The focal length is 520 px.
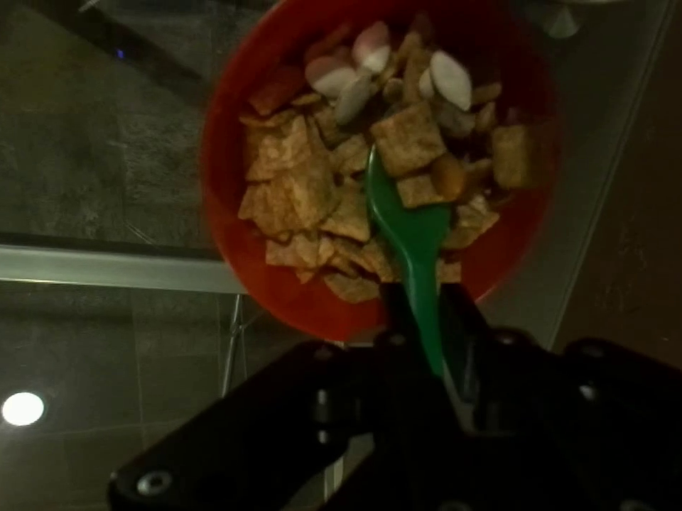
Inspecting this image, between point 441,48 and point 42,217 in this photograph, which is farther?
point 42,217

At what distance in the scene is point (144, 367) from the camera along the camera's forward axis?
1.041 m

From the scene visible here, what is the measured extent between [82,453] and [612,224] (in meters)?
1.112

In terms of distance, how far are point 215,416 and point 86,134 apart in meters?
0.894

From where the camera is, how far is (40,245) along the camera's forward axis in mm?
204

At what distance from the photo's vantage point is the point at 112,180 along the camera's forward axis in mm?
901

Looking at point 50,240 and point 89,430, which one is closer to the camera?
point 50,240

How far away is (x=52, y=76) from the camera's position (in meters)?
0.819

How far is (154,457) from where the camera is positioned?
88 mm

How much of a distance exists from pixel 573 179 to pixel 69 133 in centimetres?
83.3

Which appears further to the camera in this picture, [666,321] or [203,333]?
[203,333]

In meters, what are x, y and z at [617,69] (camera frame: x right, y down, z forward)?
(0.131, -0.088, 0.251)

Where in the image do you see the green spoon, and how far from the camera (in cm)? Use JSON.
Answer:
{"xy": [418, 238], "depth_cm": 16.3}

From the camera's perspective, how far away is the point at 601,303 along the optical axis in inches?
13.50

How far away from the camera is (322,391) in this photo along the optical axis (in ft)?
0.367

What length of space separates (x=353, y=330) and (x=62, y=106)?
0.842 metres

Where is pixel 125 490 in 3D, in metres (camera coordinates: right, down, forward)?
(-0.033, 0.036, 0.080)

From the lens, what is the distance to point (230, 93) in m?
0.161
